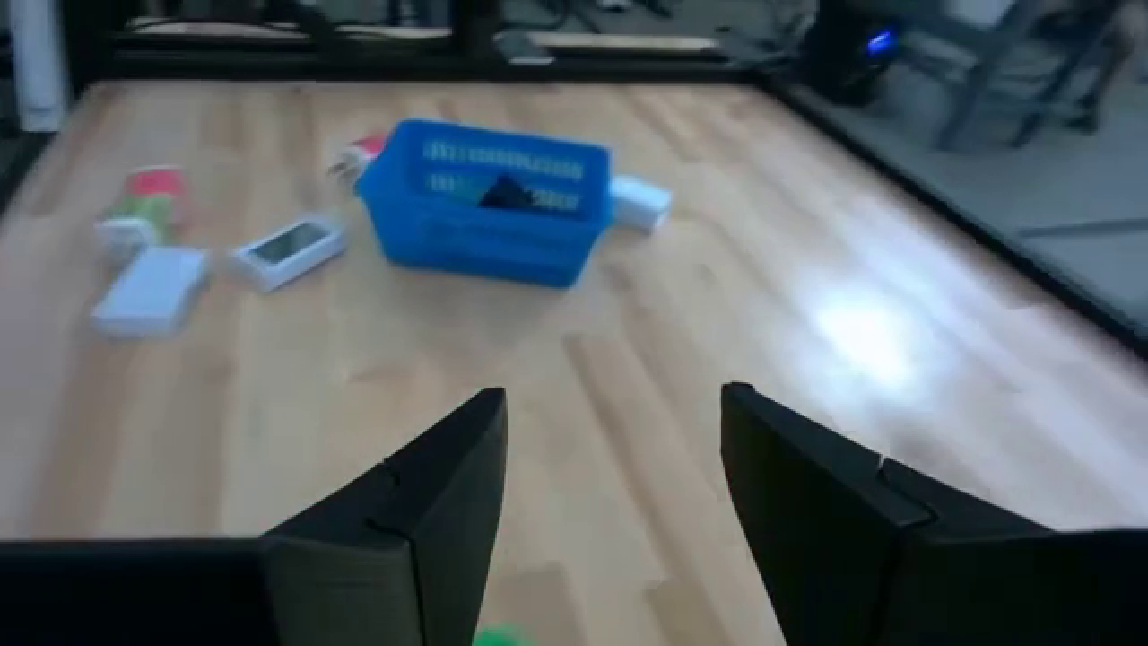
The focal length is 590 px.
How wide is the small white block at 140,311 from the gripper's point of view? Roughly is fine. The real width of the small white block at 140,311 is roughly 6 cm.
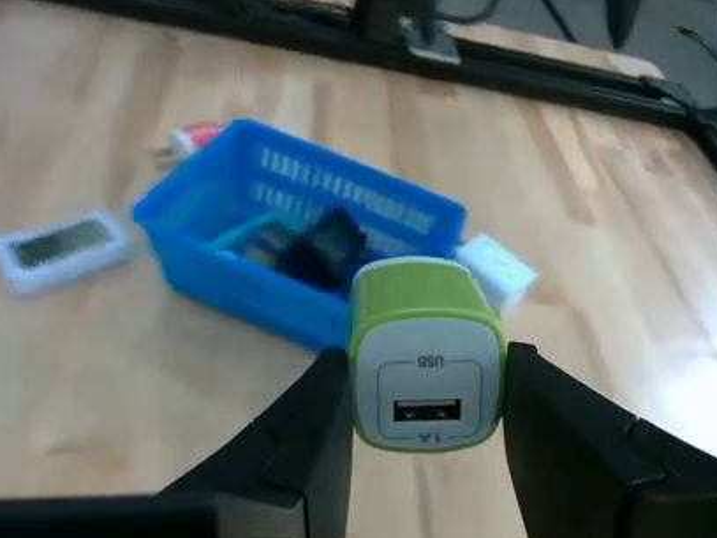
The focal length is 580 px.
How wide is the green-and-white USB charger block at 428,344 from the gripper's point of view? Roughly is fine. The real width of the green-and-white USB charger block at 428,344 is roughly 3 cm.
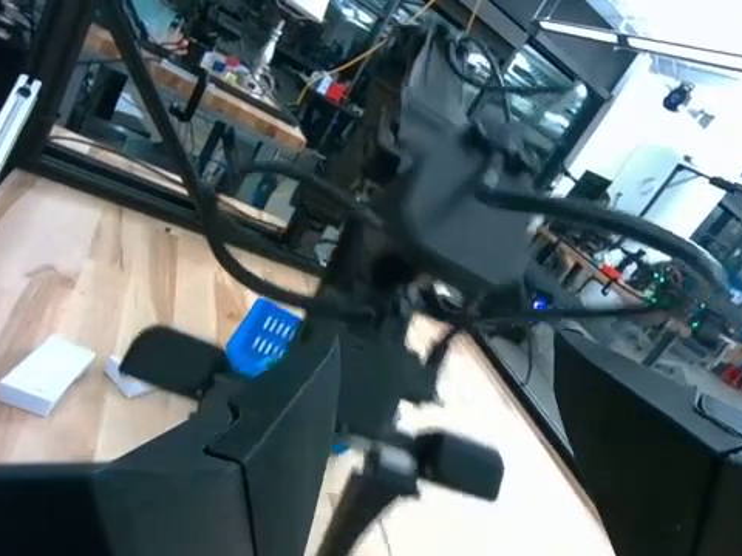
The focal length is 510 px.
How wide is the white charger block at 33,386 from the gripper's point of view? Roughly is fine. The real width of the white charger block at 33,386 is roughly 4 cm.
